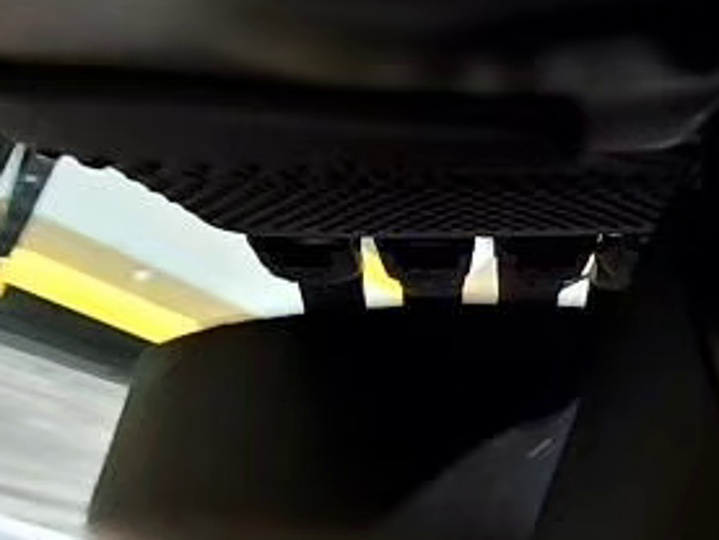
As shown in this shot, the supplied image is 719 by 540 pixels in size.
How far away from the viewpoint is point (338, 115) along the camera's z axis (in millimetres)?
70

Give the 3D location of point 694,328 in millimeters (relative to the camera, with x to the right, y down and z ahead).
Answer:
(28, 5, 63)

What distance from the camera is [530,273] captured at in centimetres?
13.6

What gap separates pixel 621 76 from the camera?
62mm

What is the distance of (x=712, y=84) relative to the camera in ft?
0.203

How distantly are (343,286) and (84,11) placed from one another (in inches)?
3.67

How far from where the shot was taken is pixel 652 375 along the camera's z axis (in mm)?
66

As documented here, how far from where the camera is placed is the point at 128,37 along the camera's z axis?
2.70 inches

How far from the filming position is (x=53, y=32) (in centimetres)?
7.0

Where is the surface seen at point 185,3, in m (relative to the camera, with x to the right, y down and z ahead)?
(-0.013, -0.020, 0.066)

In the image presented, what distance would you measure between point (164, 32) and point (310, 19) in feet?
0.038

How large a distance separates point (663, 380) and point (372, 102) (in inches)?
1.34

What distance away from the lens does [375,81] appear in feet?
0.220

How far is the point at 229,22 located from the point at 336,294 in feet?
0.311

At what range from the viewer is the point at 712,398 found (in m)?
0.061

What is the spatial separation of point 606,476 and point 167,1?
5.4 cm

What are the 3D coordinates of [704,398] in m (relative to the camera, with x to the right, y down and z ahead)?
(0.028, 0.011, 0.061)
